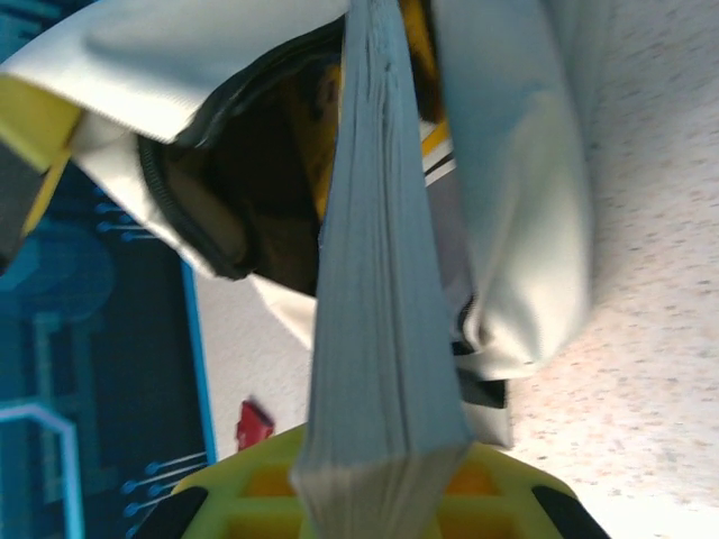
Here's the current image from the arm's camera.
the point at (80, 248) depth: 78.6cm.
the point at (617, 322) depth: 26.3cm.
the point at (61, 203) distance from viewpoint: 78.4cm.
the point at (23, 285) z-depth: 72.0cm.
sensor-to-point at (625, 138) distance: 25.7cm.
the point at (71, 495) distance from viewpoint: 68.9cm.
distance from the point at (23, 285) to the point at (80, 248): 10.7cm.
